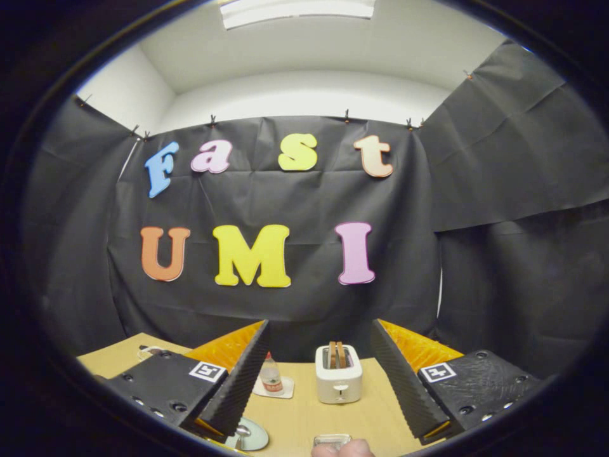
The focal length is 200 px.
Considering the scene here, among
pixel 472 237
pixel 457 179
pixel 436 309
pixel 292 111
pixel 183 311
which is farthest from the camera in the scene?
pixel 292 111

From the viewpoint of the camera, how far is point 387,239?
844 millimetres

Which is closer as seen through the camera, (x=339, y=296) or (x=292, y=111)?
(x=339, y=296)

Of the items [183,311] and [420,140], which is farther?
[420,140]

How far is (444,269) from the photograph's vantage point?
71.2 cm

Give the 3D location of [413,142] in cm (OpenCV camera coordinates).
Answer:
(58.6, -55.6, 91.9)

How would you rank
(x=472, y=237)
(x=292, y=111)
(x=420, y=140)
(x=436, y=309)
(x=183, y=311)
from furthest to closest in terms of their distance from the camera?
1. (x=292, y=111)
2. (x=420, y=140)
3. (x=183, y=311)
4. (x=436, y=309)
5. (x=472, y=237)

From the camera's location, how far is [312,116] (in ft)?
3.413

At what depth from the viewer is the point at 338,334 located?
2.537 ft

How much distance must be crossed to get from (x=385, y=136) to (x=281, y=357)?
139.6 centimetres

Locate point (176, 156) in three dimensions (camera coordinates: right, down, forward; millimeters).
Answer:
(-782, -494, 973)

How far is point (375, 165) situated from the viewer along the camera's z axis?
3.075 feet

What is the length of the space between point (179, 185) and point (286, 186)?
0.598 meters

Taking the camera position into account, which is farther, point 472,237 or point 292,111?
point 292,111

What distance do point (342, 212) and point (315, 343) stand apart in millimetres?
688

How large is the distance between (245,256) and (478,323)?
0.994 m

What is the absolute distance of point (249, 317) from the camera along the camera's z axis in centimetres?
79.2

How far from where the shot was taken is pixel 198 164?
95.9 cm

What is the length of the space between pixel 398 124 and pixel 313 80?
789 millimetres

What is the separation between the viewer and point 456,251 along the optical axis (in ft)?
2.119

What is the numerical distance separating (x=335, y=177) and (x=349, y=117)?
0.510 meters

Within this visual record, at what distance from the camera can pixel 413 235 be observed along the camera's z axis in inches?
32.09

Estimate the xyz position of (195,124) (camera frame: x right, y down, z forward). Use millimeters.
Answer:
(-777, -823, 1078)
